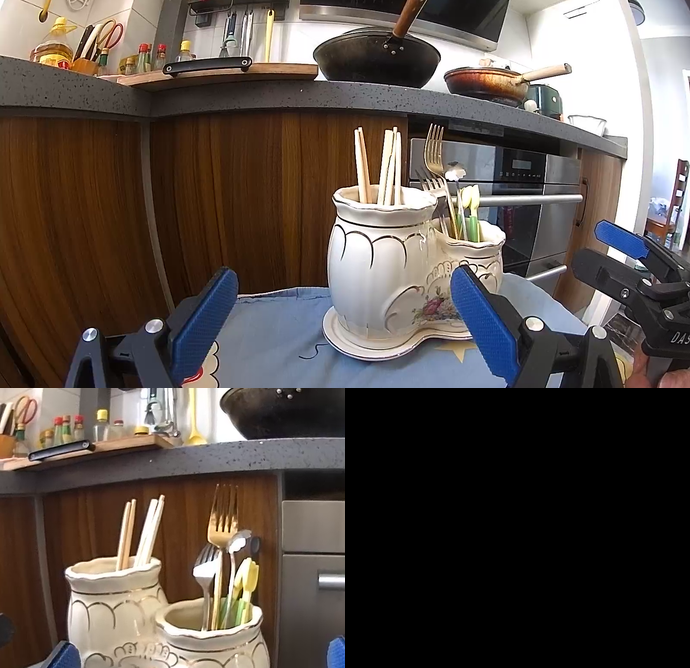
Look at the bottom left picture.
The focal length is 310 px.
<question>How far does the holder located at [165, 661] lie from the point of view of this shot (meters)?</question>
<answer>0.205 m.</answer>
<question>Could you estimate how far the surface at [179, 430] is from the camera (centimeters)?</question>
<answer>106.3 cm.</answer>
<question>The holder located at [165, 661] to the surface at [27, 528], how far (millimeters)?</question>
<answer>491 mm.</answer>
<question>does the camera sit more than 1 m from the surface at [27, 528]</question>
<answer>No.</answer>
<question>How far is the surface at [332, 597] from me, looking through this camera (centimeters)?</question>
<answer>39.4 cm.</answer>
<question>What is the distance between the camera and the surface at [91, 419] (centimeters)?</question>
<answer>96.0 cm.</answer>
